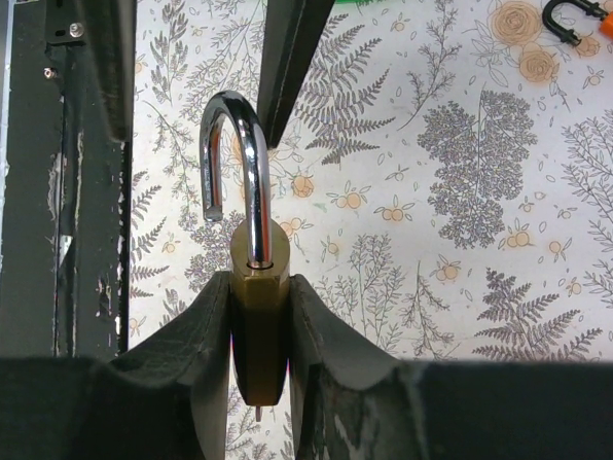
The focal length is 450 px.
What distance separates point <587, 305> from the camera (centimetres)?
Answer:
Roughly 35 cm.
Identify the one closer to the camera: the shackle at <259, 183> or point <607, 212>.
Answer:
It's the shackle at <259, 183>.
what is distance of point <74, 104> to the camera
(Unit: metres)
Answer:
The camera is 0.40 m from point <74, 104>.
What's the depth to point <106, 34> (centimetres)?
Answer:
Somewhere near 9 cm.
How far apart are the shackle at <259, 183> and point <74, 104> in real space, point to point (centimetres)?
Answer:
I'd say 38 cm.
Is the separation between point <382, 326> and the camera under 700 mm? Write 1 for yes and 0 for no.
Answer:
1
